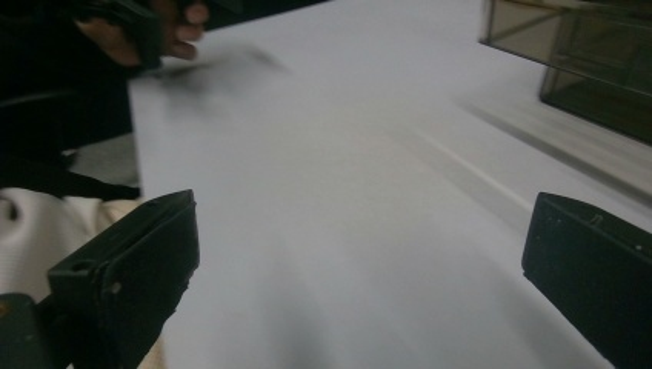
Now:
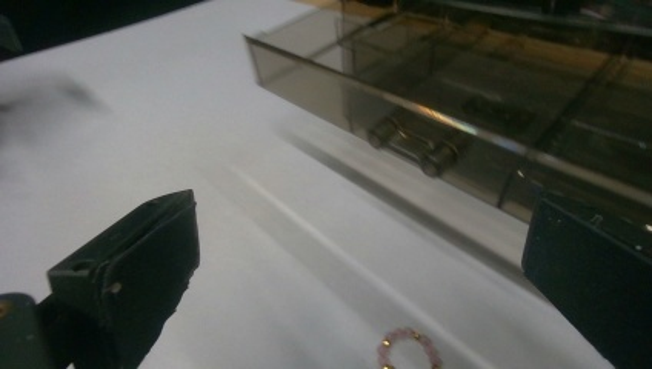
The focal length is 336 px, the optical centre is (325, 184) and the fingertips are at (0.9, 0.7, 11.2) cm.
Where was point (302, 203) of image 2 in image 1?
[500, 172]
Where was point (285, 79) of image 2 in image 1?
[520, 34]
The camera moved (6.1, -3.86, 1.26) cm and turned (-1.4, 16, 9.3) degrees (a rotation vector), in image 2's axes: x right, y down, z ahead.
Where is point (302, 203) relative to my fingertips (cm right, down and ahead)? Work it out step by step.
In image 1: (500, 172)
Lens distortion: small
Without the rotation = (500, 172) rotated by (1.4, -16, -9.3) degrees = (390, 147)
Shift in x = 390 − 302 = 88 px
Pixels from centre = 390 − 325 = 65 px
Depth = (focal length × move right − pixels from centre × move ahead) ÷ shift = (336 × 6.1 − 65 × 1.26) ÷ 88 = (2049.6 − 81.9) ÷ 88 = 1967.7 ÷ 88 = 22.4 cm
Right of the camera = (x − centre x) × depth ÷ focal length = (302 − 325) × 22.4 ÷ 336 = -1.5 cm
Down from the camera = (y − centre y) × depth ÷ focal length = (203 − 184) × 22.4 ÷ 336 = 1.3 cm
Offset = (right, down, depth) − fingertips = (-1.5, 1.3, 22.4) − (0.9, 0.7, 11.2) = (-2.4, 0.6, 11.2) cm
Would the fingertips close on that exact spot? no
